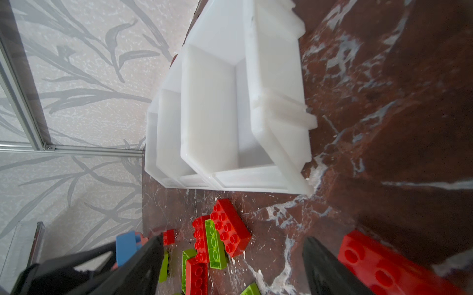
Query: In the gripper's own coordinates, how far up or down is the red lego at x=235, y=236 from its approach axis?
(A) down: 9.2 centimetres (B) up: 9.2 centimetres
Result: A
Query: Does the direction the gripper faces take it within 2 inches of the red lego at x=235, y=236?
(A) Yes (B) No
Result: B
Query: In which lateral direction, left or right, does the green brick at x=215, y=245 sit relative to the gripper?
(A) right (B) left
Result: B
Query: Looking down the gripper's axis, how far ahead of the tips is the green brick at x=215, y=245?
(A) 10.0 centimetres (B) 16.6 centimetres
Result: A
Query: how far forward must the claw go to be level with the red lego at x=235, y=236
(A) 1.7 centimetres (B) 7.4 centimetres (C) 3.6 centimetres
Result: B
